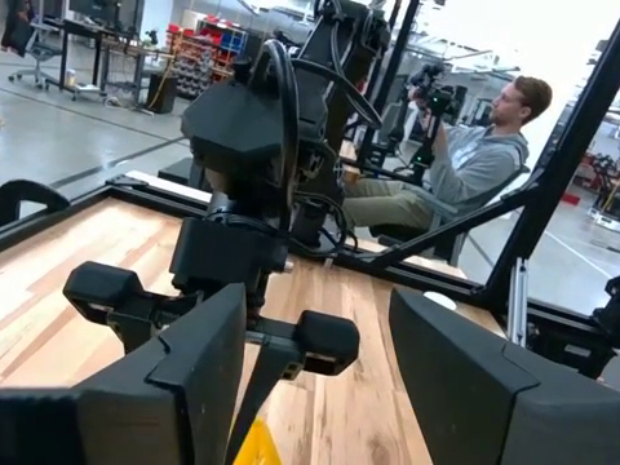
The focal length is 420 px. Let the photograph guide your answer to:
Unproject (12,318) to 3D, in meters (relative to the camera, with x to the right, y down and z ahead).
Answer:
(-0.306, 0.088, 0.408)

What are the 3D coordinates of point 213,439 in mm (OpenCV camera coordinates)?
(-18, 39, 77)

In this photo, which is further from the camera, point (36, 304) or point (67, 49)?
point (67, 49)

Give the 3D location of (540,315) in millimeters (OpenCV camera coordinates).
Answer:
(418, 152, 781)

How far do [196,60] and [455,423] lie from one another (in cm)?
526.4

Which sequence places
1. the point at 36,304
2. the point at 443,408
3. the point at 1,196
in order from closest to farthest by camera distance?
the point at 443,408 < the point at 36,304 < the point at 1,196

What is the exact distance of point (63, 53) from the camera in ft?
15.36

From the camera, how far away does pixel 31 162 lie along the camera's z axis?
119.16 inches

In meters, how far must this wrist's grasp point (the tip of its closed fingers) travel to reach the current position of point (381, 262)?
0.68

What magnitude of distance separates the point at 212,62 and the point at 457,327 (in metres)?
5.16

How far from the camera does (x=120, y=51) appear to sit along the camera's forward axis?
15.715 ft

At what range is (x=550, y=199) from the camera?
0.71 meters

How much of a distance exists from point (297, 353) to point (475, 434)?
193 millimetres

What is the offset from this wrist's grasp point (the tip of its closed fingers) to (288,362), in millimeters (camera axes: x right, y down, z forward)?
(-17, 59, 145)

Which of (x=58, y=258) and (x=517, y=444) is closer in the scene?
(x=517, y=444)

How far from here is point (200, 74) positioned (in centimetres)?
478.2

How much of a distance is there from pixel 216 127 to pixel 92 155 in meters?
3.83

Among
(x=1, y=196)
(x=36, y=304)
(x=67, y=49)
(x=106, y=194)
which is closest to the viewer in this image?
(x=36, y=304)

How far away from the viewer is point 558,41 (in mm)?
4056

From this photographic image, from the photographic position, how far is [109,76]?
5.07m

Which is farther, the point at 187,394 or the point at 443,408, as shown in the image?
the point at 443,408

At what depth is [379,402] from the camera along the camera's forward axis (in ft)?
1.51

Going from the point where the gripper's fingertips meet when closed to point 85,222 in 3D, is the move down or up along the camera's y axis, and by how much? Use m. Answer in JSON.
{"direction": "up", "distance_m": 0.036}

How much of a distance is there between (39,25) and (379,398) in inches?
223.24

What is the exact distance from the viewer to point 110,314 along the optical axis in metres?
0.25

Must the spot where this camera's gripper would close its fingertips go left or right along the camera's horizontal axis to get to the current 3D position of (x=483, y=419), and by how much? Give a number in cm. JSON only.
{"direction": "right", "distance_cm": 2.4}

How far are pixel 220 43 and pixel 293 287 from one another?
4.68 metres
